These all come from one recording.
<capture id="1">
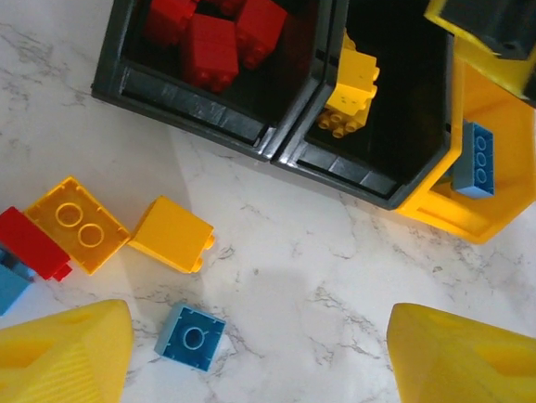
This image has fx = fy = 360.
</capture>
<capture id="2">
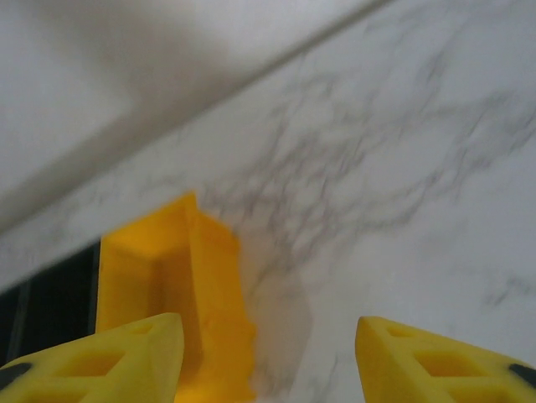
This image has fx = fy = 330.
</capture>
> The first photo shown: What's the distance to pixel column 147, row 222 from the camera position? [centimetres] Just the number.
20.4
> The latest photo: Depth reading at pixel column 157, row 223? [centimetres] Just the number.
32.6
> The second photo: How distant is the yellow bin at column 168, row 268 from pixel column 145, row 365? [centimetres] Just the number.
33.1
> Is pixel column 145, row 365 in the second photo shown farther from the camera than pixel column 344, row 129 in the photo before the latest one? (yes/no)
no
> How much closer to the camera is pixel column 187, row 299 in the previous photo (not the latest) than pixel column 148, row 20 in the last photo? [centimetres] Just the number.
13.4
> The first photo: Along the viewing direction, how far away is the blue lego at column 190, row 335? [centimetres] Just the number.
21.6
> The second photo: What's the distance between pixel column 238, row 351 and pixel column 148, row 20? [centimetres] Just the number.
36.3
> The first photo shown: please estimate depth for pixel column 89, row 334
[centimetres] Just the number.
7.2
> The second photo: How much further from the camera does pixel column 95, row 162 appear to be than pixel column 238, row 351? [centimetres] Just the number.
25.6
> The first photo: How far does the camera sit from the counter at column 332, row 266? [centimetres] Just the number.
30.1
